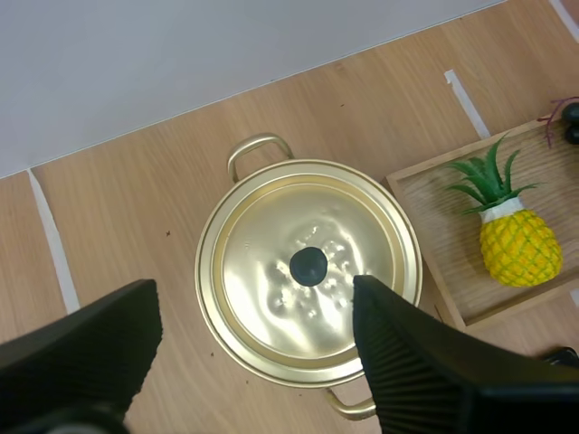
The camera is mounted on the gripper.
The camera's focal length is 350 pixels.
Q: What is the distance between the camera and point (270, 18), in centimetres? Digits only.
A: 29.8
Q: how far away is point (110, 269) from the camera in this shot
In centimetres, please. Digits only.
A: 33.4
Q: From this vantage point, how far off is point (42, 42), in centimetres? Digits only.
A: 23.6
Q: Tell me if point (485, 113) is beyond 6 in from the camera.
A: yes
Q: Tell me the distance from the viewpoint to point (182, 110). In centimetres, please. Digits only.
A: 37.1
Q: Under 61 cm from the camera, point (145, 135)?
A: yes
